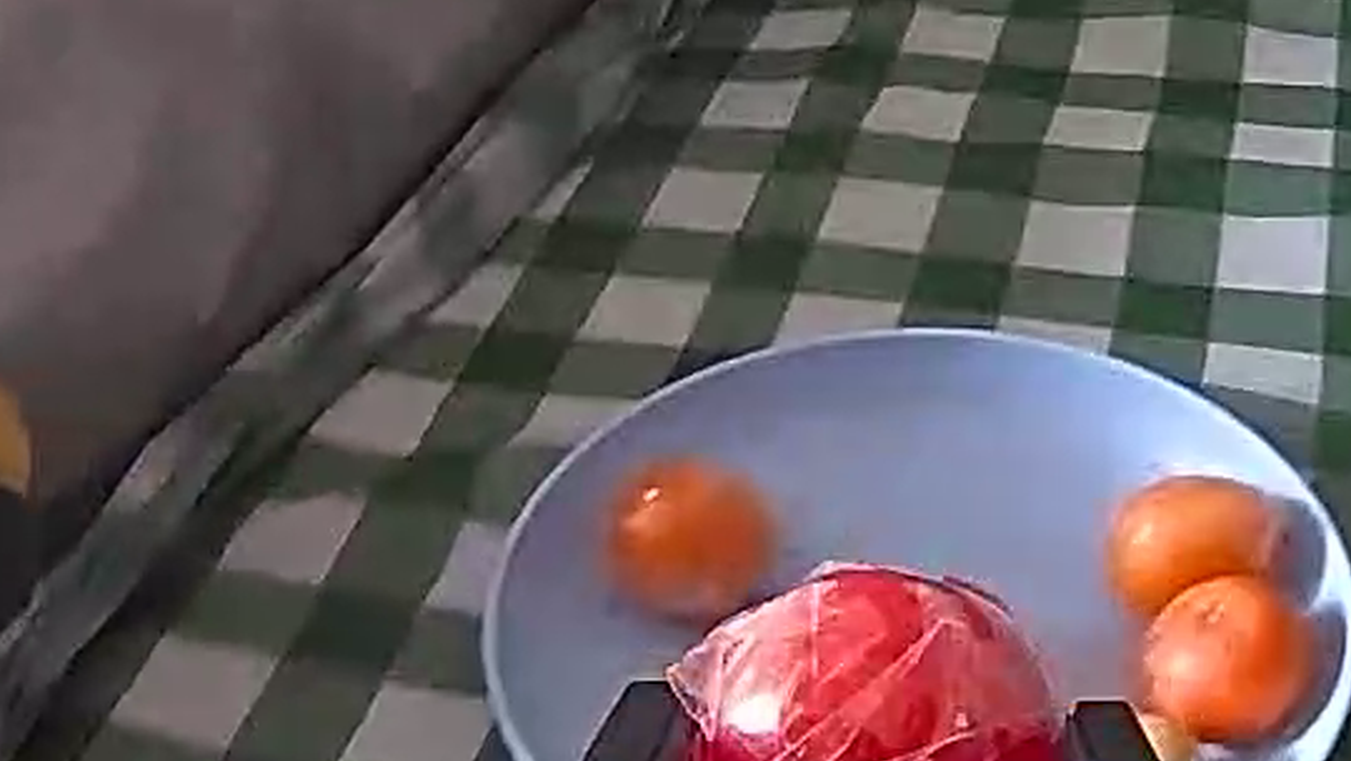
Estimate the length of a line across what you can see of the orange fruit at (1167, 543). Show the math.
Physical size ≈ 4.2 cm
Edge pixels: (1106, 567), (1272, 503)
Size in pixels = √((1272 − 1106)² + (567 − 503)²) = 178 px
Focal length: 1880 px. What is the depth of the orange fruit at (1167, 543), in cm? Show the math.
Depth = focal length × physical size ÷ size in pixels = 1880 × 4.2 ÷ 178 = 44.4 cm
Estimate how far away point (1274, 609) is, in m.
0.405
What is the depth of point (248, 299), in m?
0.511
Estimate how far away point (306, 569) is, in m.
0.467
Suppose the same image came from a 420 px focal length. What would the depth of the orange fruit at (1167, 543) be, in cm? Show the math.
Depth = focal length × physical size ÷ size in pixels = 420 × 4.2 ÷ 178 = 9.9 cm
